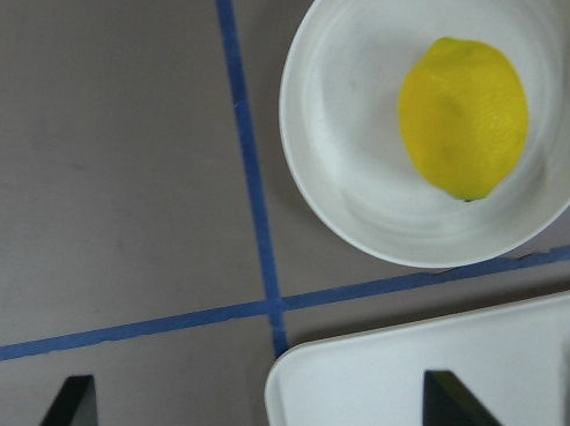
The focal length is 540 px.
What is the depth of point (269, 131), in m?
0.340
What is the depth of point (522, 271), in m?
0.359
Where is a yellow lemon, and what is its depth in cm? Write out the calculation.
Location: (461, 98)
Opposite edges: (410, 70), (517, 160)
Apparent span = sqrt((517 - 410)^2 + (160 - 70)^2) = 140 px
Actual span ≈ 7.3 cm
Distance from the camera = focal length * actual span / apparent span = 540 * 7.3 / 140 = 28.2 cm
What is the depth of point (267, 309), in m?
0.361
